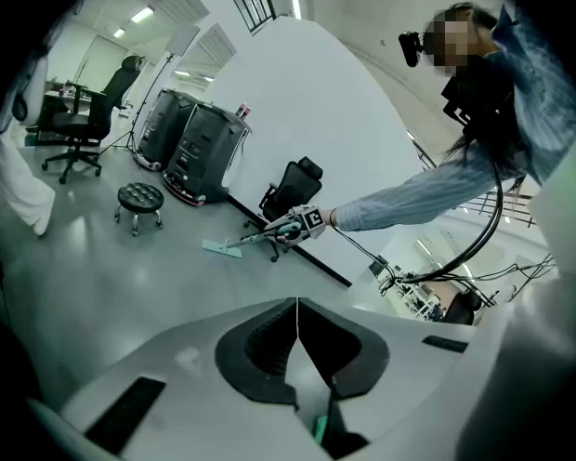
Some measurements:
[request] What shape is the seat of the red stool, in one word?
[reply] Round, though the stool is black, not red.
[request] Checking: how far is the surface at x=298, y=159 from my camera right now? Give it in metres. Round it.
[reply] 1.7
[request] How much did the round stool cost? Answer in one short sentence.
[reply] The photo can't show how much the stool cost.
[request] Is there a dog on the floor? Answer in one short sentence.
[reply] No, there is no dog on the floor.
